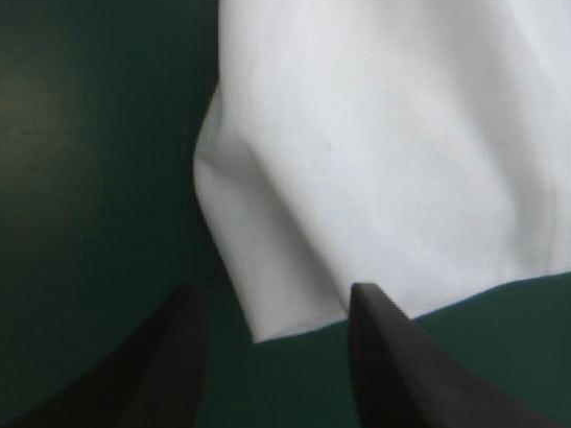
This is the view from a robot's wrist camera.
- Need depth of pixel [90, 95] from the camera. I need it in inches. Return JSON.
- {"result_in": 7}
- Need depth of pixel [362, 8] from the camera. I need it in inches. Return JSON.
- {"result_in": 7}
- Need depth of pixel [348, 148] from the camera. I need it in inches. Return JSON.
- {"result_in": 7}
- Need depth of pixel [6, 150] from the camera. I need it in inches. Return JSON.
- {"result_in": 7}
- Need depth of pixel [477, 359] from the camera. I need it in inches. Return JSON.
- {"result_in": 9}
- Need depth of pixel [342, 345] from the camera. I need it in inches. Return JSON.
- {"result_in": 9}
